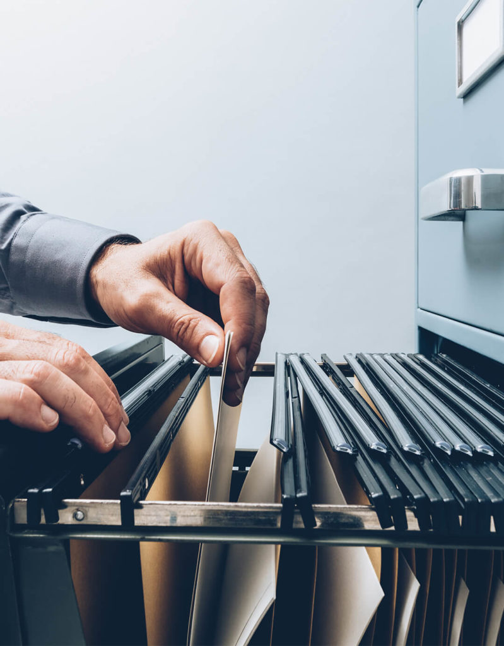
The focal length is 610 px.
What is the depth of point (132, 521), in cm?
46.2
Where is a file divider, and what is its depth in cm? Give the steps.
Location: (158, 451)
Endpoints: (121, 520), (204, 366)
Apparent span = √((204 - 121)² + (520 - 366)²) = 175 px
Physical span ≈ 15.4 cm
Depth = focal length · physical span / apparent span = 610 · 15.4 / 175 = 53.7 cm
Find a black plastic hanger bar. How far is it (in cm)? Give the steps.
Location: (394, 456)
Endpoints: (325, 354), (430, 527)
Apparent span = √((430 - 325)² + (527 - 354)²) = 202 px
Physical span ≈ 16.6 cm
Depth = focal length · physical span / apparent span = 610 · 16.6 / 202 = 50.1 cm
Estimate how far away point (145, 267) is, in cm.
80.3
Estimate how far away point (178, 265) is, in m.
0.81
